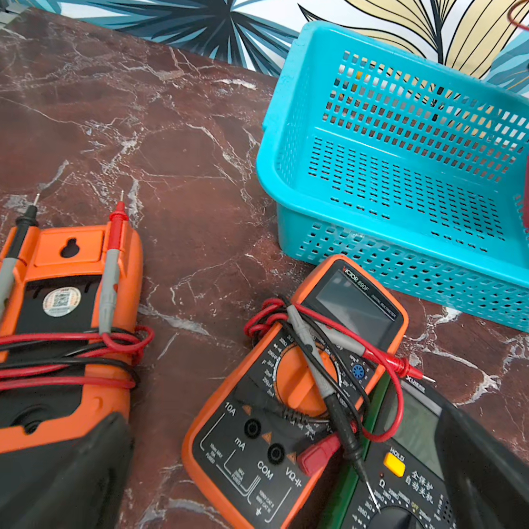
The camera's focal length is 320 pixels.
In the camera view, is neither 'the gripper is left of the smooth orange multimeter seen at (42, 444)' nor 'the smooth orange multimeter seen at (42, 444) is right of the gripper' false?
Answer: no
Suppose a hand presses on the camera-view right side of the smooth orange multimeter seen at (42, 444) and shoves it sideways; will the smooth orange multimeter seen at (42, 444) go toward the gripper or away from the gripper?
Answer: away from the gripper
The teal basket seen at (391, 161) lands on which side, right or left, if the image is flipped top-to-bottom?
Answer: right
